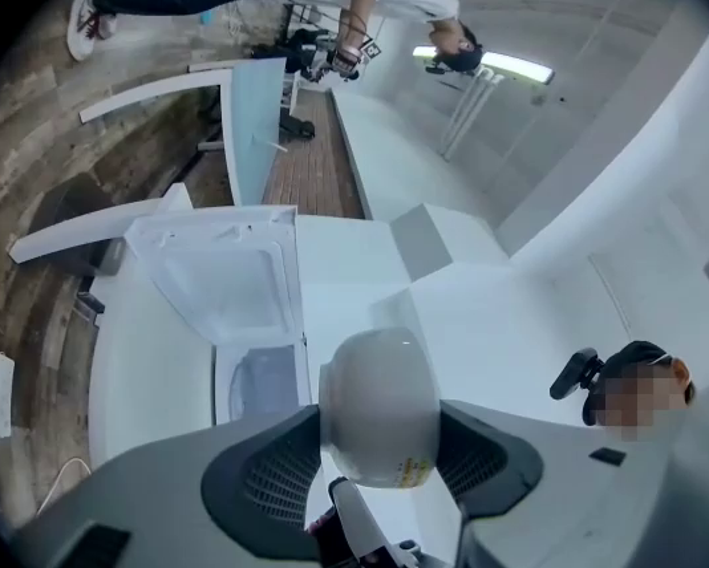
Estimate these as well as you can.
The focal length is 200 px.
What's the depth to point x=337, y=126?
221.5 centimeters
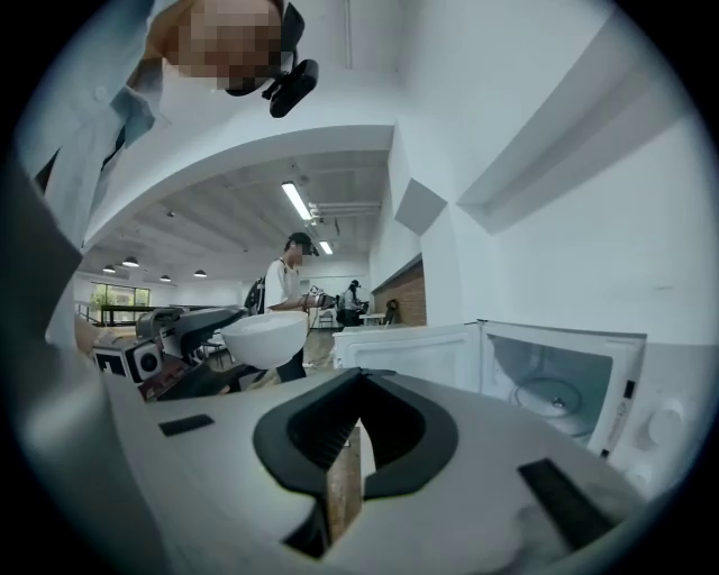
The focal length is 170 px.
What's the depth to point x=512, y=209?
46.4 centimeters
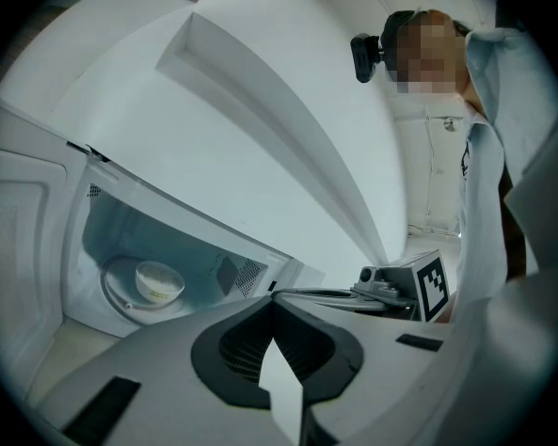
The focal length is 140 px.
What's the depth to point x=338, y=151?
52.7 centimeters
